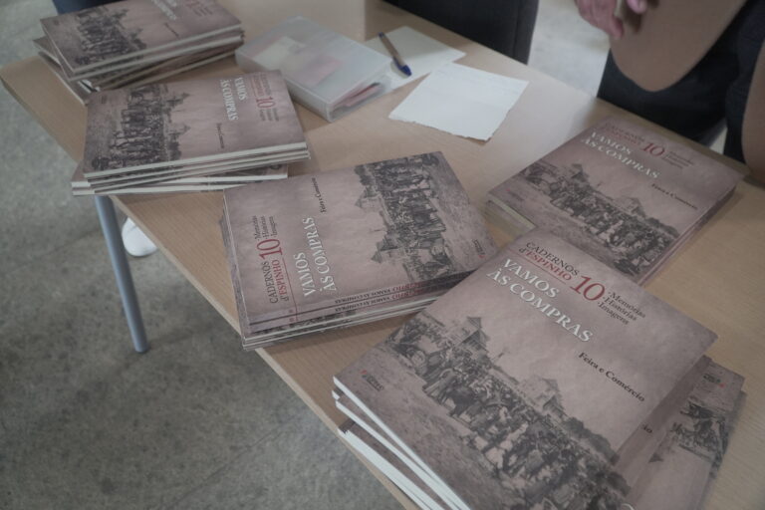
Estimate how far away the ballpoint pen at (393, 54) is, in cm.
97.6
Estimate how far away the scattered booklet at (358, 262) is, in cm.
63.3
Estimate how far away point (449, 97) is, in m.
0.89
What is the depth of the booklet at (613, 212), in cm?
71.6
